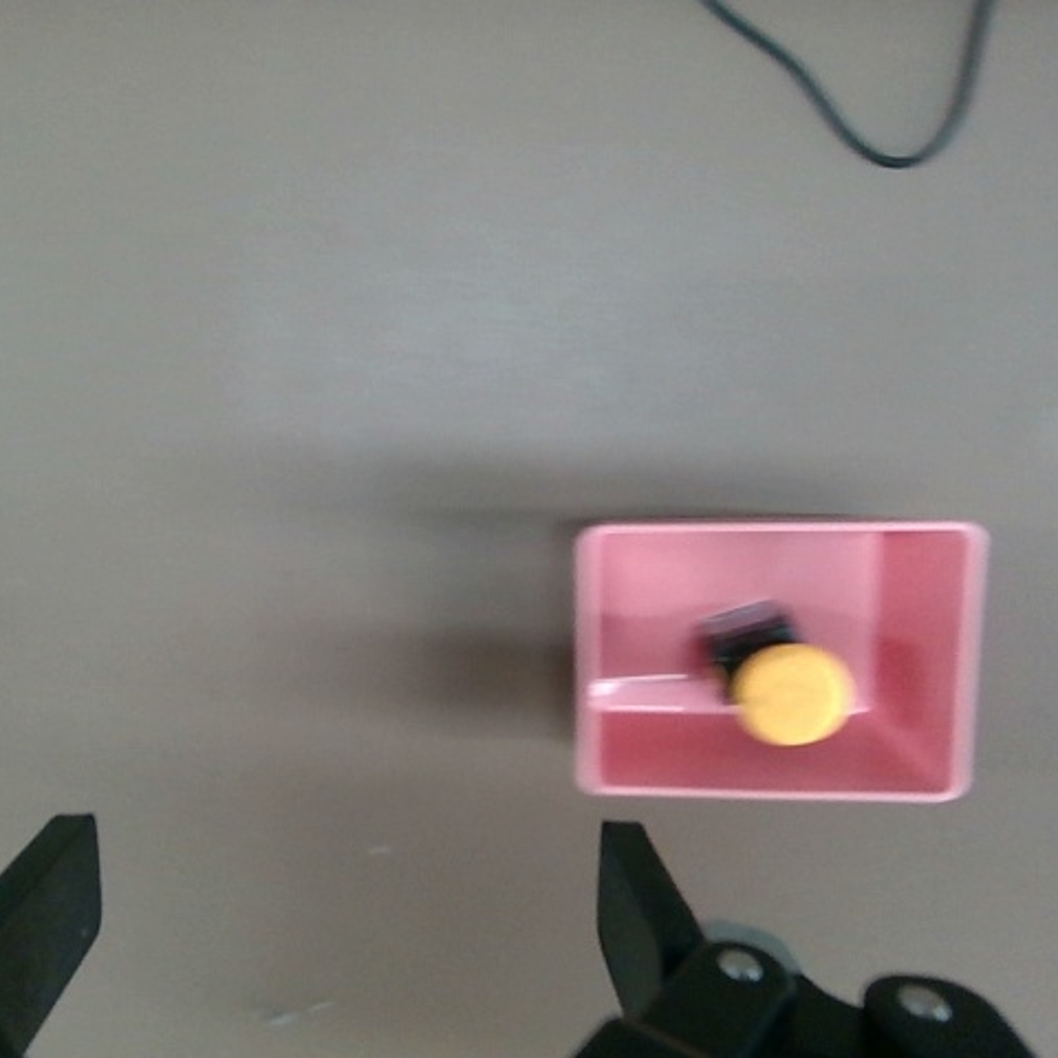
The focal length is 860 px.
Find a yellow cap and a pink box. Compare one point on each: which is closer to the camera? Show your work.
Yellow cap: pixel (792, 688), depth ≈ 31.2 cm
Pink box: pixel (880, 594), depth ≈ 38.1 cm
Compare the depths: 31.2 < 38.1
Answer: yellow cap
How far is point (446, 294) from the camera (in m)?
0.387
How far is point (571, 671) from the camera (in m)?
0.406
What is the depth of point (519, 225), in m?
0.379
